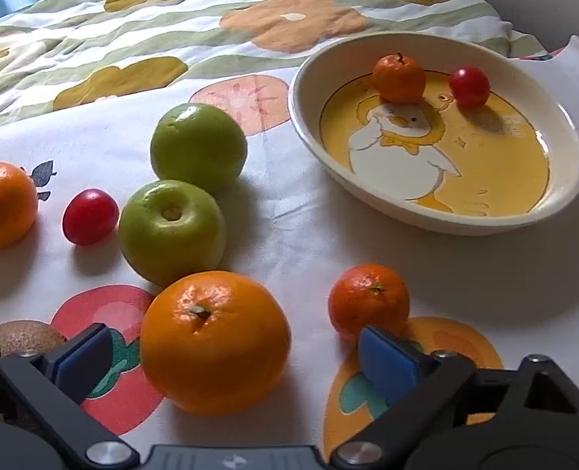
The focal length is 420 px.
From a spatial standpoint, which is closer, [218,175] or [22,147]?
[218,175]

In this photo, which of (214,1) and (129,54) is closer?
(129,54)

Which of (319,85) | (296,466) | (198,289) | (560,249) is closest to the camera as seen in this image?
(296,466)

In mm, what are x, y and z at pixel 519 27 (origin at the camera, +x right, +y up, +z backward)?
(634, 539, -923)

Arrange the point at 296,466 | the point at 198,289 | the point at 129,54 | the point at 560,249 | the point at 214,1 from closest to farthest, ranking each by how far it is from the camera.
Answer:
the point at 296,466, the point at 198,289, the point at 560,249, the point at 129,54, the point at 214,1

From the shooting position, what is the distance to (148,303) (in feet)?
0.69

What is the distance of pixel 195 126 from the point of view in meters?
0.22

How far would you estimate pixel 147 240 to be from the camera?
0.599 feet

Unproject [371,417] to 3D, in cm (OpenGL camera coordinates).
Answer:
(3.8, -7.9, -17.2)

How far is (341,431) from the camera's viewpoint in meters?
0.17

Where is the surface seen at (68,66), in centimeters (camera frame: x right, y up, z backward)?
(-45.4, 35.7, -75.9)

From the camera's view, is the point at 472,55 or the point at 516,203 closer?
the point at 516,203

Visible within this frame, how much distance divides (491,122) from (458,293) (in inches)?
5.76

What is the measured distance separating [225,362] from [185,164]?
11.8 cm

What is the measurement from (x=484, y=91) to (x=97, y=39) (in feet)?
2.81

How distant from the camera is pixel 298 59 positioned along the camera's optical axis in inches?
27.24

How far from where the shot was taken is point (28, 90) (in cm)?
71.6

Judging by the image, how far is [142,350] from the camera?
15.6 centimetres

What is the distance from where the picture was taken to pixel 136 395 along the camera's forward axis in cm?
17.9

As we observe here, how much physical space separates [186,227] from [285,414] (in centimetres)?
9.4

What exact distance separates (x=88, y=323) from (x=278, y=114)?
7.58 inches

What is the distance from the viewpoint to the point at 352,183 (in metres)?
0.21
